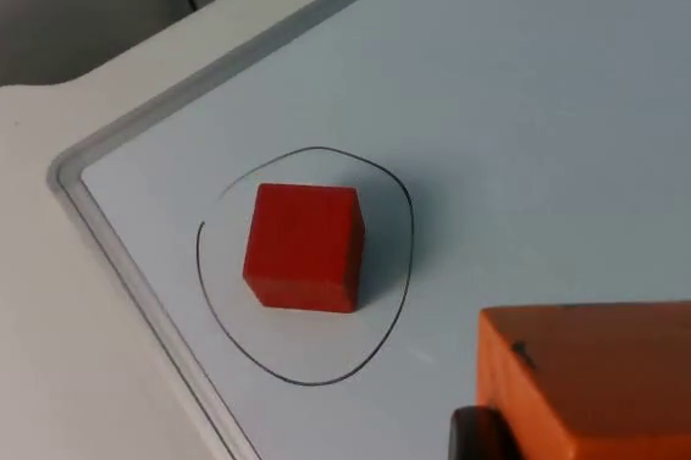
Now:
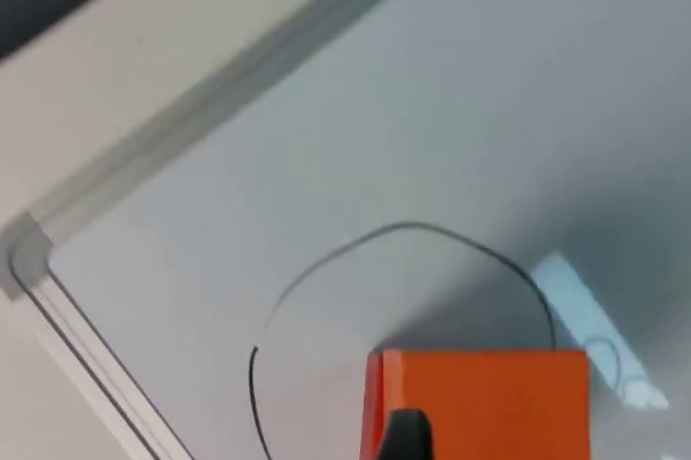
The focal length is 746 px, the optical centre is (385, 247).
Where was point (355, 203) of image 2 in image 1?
[280, 133]
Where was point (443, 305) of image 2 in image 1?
hidden
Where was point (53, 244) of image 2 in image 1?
[86, 163]
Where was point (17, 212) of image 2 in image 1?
[65, 143]
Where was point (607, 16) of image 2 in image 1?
[460, 15]
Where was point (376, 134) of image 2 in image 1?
[297, 92]
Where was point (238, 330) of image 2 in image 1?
[195, 213]
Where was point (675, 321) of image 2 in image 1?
[508, 207]
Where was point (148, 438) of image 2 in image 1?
[128, 282]
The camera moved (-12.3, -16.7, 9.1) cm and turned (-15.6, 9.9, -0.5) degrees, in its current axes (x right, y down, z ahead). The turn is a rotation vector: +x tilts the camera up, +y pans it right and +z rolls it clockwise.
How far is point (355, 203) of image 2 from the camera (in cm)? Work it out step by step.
Same point in image 1: (280, 133)
Lens distortion: small
Corrected for the turn = (280, 133) rotated by (15.6, -9.9, 0.5) degrees = (130, -102)
Parallax in y = -102 - 203 = -305 px
Pixels from centre = -102 - 247 = -349 px
Depth = (focal length * move down - pixels from centre * move ahead) / parallax = (746 * (-16.7) - (-349) * 9.1) / (-305) = (-12458.2 - (-3175.9)) / (-305) = -9282.3 / (-305) = 30.4 cm
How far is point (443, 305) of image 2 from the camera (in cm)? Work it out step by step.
Same point in image 1: hidden, so can't triangulate
Depth by eye: about 30.6 cm
